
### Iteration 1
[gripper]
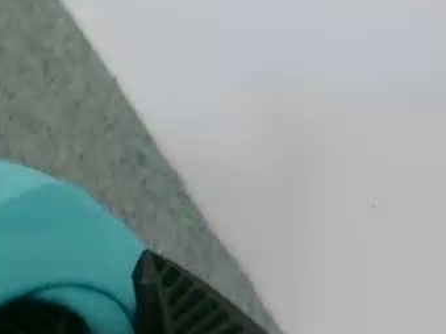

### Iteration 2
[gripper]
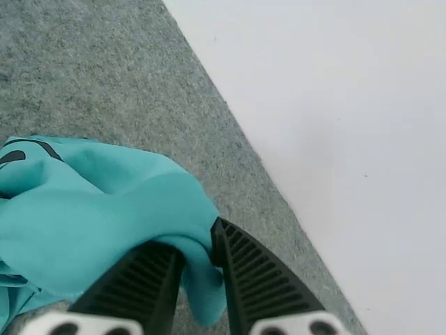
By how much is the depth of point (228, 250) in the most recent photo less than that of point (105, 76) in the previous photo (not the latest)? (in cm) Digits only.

33.3

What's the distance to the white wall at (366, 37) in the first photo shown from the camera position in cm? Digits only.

34.2

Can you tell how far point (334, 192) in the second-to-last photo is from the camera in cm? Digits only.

40.4

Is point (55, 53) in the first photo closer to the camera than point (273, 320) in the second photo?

No.

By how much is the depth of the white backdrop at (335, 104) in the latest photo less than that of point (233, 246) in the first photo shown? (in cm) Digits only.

12.8

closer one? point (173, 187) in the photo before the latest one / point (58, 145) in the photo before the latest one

point (58, 145) in the photo before the latest one

